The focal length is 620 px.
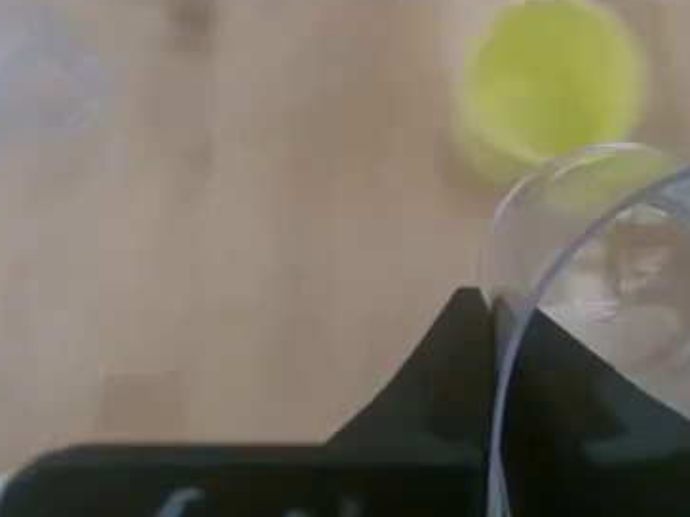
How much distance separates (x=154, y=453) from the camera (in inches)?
1.48

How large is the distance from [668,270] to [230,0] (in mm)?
322

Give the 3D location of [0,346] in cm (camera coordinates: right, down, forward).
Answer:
(-18.5, 4.8, 36.8)

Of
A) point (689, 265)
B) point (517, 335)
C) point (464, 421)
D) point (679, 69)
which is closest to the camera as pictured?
point (464, 421)

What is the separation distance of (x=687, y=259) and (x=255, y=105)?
0.926 ft

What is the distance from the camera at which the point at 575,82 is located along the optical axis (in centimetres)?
31.7

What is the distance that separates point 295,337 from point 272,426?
50 mm

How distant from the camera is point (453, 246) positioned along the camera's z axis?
358 millimetres

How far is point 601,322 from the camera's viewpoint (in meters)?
0.149

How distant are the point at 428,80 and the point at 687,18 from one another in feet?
0.575

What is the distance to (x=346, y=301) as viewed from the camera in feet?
1.176

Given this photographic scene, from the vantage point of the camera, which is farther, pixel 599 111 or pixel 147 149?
pixel 147 149

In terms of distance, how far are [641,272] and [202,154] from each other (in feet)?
0.924

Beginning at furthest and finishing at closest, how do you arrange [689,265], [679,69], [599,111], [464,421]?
[679,69], [599,111], [689,265], [464,421]

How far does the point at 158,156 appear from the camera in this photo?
37.4 cm

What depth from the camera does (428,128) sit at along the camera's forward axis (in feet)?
1.202

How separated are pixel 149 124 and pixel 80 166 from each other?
4.5 centimetres

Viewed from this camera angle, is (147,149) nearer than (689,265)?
No

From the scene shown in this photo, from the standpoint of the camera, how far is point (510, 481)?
0.086 metres

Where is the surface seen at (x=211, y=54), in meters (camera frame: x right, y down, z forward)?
(-0.078, -0.123, 0.379)

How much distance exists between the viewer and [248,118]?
37.3cm

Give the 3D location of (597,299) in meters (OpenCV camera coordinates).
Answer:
(0.064, 0.010, 0.149)

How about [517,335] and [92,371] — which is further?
[92,371]
